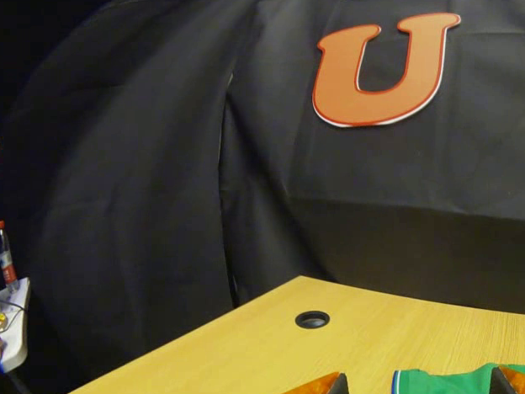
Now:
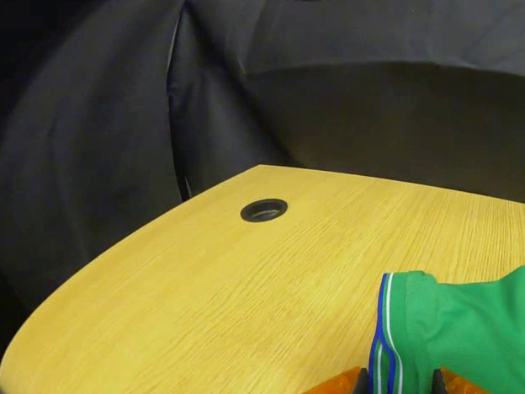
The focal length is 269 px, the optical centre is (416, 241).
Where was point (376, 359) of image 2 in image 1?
out of view
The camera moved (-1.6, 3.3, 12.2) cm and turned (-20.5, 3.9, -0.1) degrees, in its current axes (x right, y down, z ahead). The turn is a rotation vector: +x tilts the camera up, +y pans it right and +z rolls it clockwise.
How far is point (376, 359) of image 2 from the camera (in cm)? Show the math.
Match in image 1: out of view, so can't triangulate
Estimated depth: about 15.5 cm
